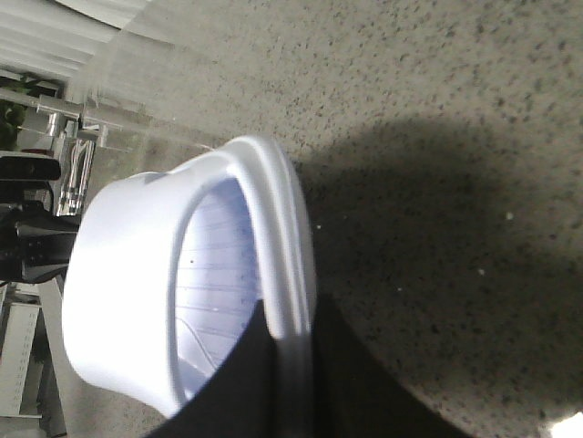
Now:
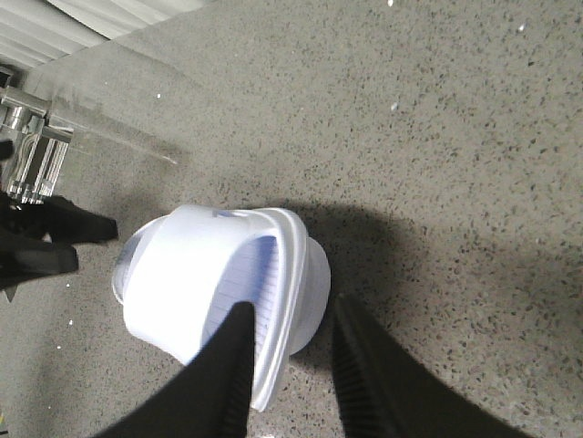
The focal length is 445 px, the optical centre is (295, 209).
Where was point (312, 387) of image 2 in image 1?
hidden
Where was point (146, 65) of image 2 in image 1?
[148, 44]
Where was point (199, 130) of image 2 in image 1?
[191, 96]
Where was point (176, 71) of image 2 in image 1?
[170, 42]
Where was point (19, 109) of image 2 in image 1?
[54, 115]
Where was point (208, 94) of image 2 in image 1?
[196, 56]
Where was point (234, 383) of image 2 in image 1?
on the gripper
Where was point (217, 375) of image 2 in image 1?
on the gripper
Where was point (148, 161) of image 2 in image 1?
[152, 141]
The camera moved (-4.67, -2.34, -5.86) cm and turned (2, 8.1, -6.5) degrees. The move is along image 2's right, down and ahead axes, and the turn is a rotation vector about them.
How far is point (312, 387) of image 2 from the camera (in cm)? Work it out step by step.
Same point in image 1: hidden, so can't triangulate
Estimated depth ≈ 27.1 cm
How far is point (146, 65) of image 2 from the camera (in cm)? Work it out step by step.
Same point in image 1: (148, 44)
Lens distortion: small
Without the rotation = (148, 44) rotated by (-2, -8.1, 6.5) degrees = (97, 33)
Parallax in x = 97 − 146 = -49 px
Pixels from centre = 97 − 295 = -198 px
Depth = (focal length × move right − pixels from centre × move ahead) ÷ parallax = (445 × (-4.67) − (-198) × (-5.86)) ÷ (-49) = (-2078.15 − 1160.28) ÷ (-49) = -3238.43 ÷ (-49) = 66.1 cm
